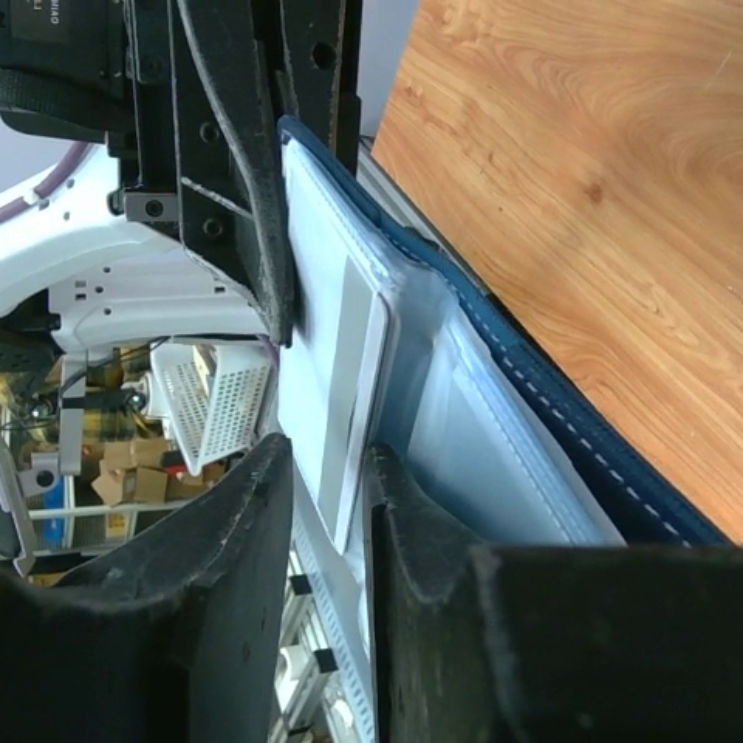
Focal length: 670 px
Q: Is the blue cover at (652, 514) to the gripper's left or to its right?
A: Right.
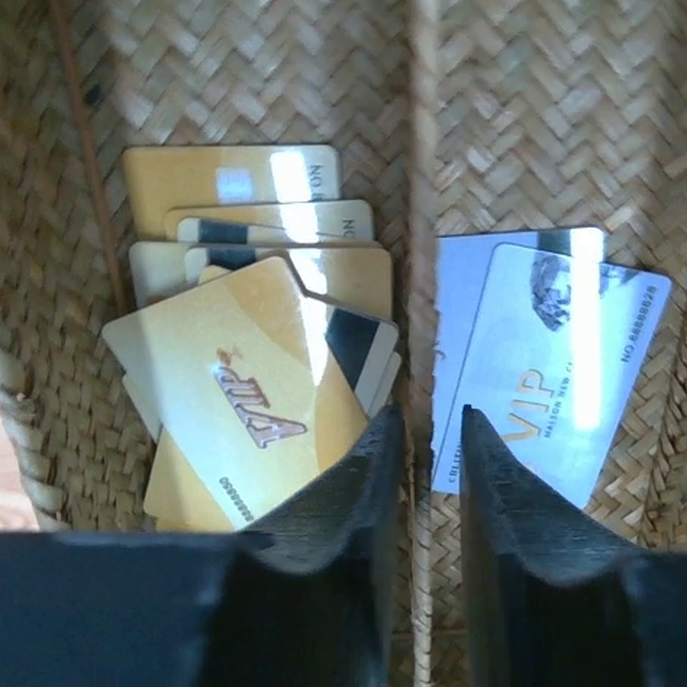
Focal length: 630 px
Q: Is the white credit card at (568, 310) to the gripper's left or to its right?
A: Right.
